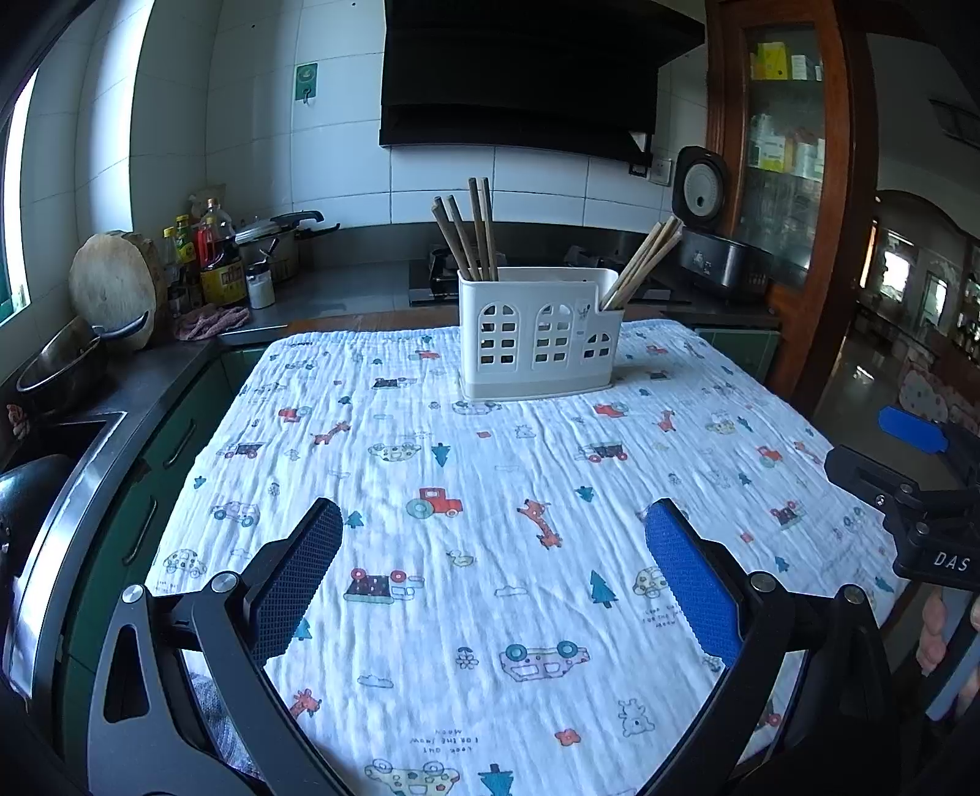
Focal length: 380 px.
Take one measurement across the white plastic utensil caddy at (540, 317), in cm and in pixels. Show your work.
Real size ≈ 15.7 cm
Edge pixels: (539, 267), (544, 397)
Apparent size = √((544 - 539)² + (397 - 267)²) = 130 px
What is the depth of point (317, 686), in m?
0.16
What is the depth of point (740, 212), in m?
1.09
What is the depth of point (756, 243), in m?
1.07
